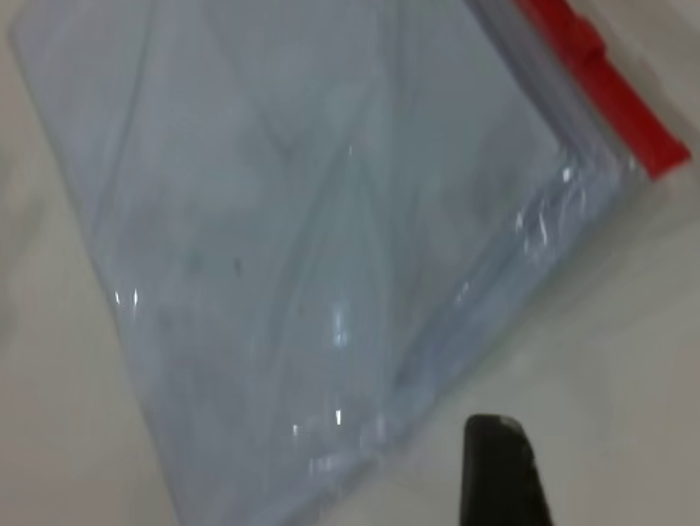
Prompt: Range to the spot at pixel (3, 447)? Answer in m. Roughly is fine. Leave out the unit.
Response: 0.42

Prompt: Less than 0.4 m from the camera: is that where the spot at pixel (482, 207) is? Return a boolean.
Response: true

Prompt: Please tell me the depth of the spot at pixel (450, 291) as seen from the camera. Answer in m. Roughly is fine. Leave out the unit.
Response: 0.28

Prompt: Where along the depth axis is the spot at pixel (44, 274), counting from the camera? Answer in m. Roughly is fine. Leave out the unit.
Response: 0.42

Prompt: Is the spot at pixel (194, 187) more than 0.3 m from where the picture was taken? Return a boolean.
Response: true

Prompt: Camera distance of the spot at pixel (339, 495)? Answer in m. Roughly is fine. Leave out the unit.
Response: 0.30

